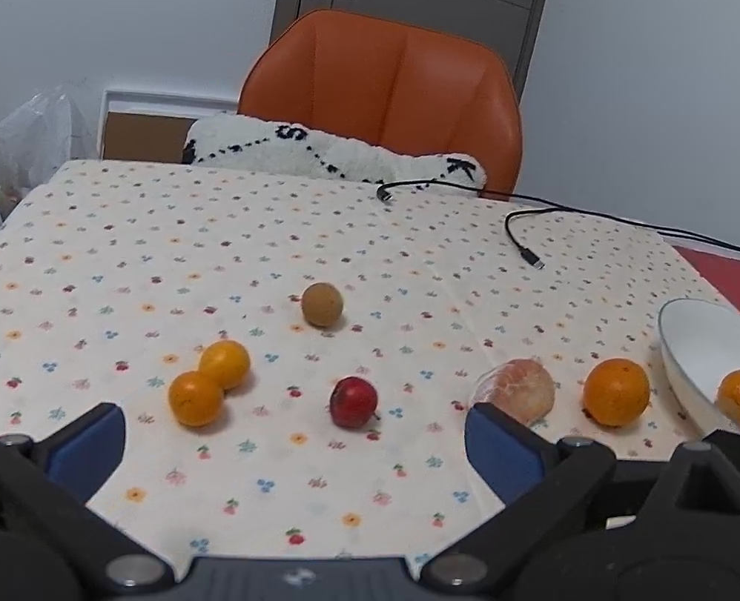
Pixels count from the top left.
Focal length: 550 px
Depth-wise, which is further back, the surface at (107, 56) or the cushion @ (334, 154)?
I think the surface at (107, 56).

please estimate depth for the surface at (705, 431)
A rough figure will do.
Roughly 0.30 m from the viewpoint.

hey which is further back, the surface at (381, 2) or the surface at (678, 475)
My answer is the surface at (381, 2).

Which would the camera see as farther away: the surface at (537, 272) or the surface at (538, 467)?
The surface at (537, 272), by depth.

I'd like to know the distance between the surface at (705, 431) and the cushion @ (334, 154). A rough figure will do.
Roughly 0.67 m in a straight line.

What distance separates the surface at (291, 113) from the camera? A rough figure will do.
I'd say 0.88 m.

